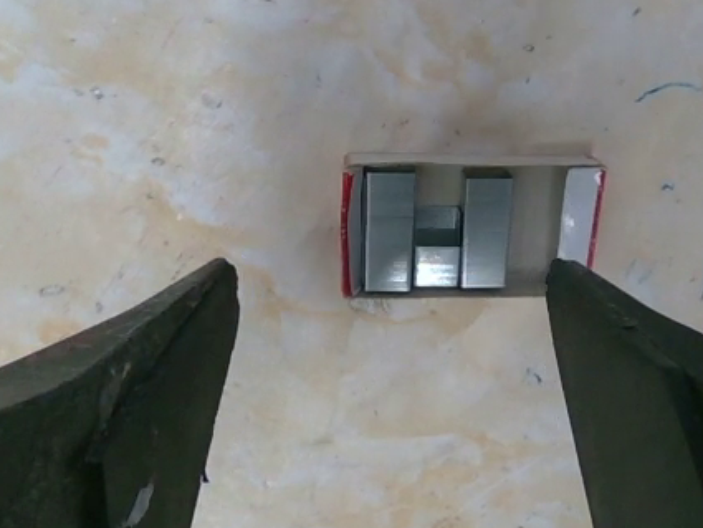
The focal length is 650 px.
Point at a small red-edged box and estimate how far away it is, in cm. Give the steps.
Position in the image: (558, 191)
Endpoints: (341, 225), (597, 225)
Size in pixels = 597 − 341 = 256 px
True size ≈ 6.8 cm
Distance = focal length × true size / size in pixels = 650 × 6.8 / 256 = 17.3 cm
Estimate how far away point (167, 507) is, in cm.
10.3
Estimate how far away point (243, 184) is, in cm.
17.2
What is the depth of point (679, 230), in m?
0.18
